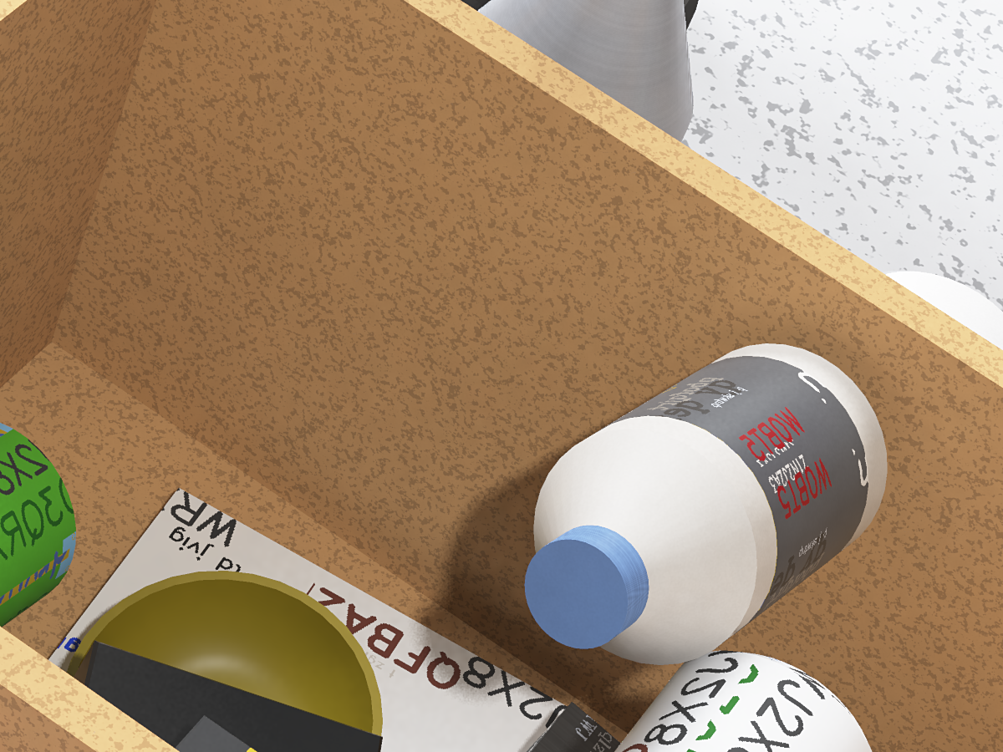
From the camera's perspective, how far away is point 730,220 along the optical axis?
3.423 feet

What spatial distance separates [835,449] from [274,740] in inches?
7.16

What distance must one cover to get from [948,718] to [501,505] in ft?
0.526

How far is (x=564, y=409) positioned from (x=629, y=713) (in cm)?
12.0

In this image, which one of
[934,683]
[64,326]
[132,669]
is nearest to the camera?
[132,669]

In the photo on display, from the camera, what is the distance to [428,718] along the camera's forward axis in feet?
3.774

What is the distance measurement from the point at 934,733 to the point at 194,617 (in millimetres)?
233

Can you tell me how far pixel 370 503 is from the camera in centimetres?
118.9

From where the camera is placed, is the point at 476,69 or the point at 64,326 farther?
the point at 64,326

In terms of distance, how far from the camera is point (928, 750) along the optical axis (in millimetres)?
1120

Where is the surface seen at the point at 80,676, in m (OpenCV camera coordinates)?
(-0.121, 0.086, 1.031)

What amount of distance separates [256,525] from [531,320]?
14.6cm

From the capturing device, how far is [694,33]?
1.442m

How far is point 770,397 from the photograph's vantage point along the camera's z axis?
3.283 feet

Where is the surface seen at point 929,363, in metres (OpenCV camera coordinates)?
(0.124, -0.004, 1.035)

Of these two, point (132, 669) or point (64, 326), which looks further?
point (64, 326)

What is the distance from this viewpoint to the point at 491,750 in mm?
1149

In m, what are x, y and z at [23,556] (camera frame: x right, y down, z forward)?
(-0.142, 0.053, 1.061)

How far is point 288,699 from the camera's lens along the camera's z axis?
111.5 cm

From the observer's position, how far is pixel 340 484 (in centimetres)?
119.1

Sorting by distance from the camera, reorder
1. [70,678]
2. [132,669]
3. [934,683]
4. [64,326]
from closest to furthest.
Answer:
[70,678], [132,669], [934,683], [64,326]

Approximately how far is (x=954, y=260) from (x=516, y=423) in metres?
0.321
